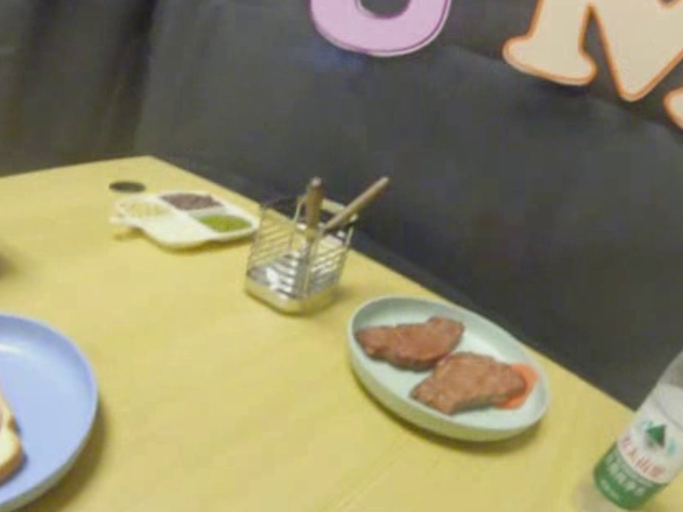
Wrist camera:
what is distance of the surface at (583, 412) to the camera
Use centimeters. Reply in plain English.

The estimated depth of the surface at (583, 412) from the camera is 50.3 centimeters.

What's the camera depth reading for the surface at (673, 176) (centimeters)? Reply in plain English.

The z-distance from the camera to the surface at (673, 176) is 56.0 centimeters.

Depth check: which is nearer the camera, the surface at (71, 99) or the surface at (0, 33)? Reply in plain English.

Of the two, the surface at (71, 99) and the surface at (0, 33), the one nearest the camera is the surface at (0, 33).

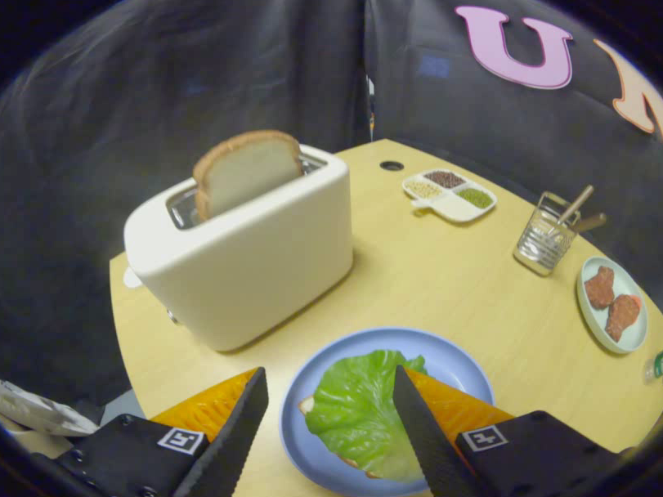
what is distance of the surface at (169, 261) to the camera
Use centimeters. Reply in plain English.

The estimated depth of the surface at (169, 261) from the camera is 16.1 centimeters.

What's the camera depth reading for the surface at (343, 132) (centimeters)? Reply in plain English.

The z-distance from the camera to the surface at (343, 132) is 76.8 centimeters.

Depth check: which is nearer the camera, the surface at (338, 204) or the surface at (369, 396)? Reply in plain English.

Of the two, the surface at (338, 204) and the surface at (369, 396), the one nearest the camera is the surface at (369, 396).

